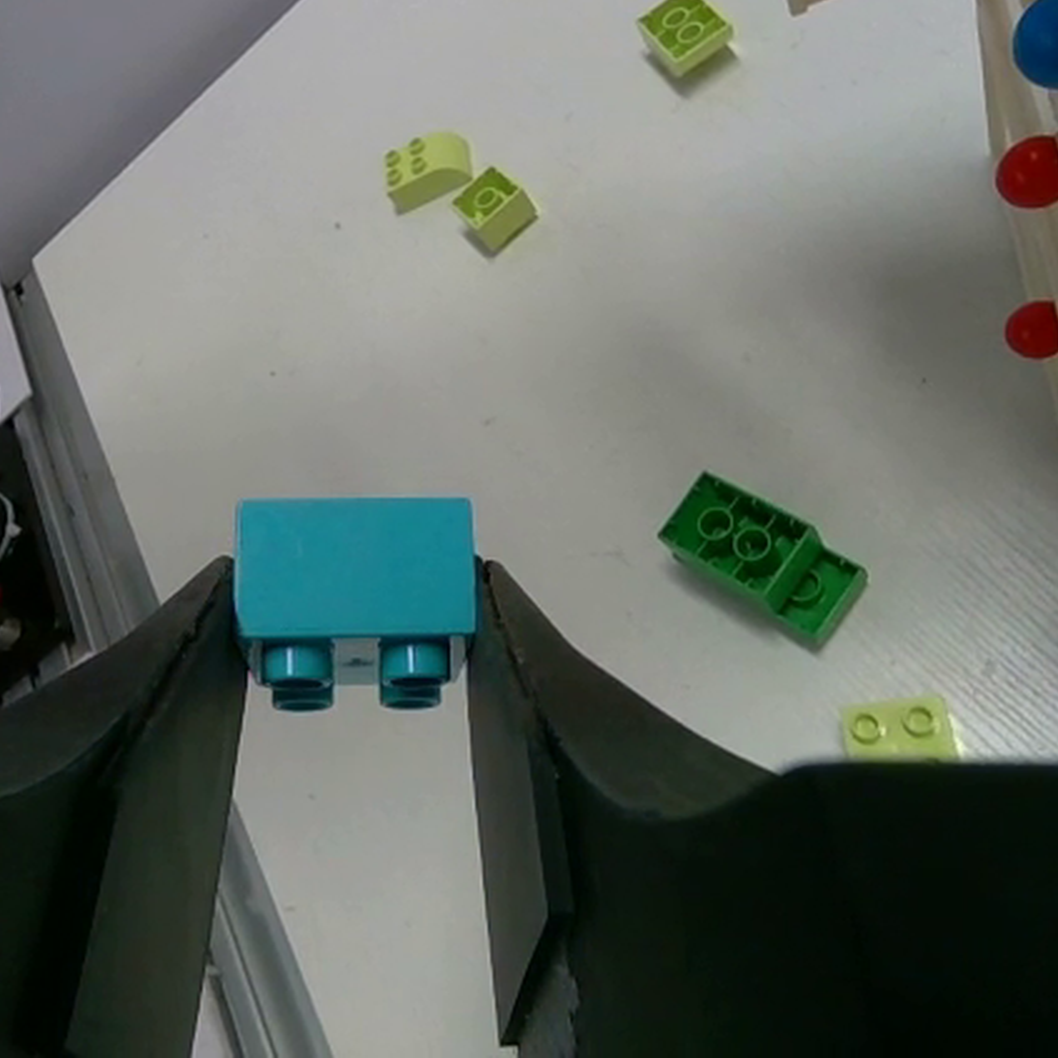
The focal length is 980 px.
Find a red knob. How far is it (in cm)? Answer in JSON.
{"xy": [1034, 181], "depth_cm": 25.8}
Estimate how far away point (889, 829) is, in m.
0.032
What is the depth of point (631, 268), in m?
0.474
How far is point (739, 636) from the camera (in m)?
0.369
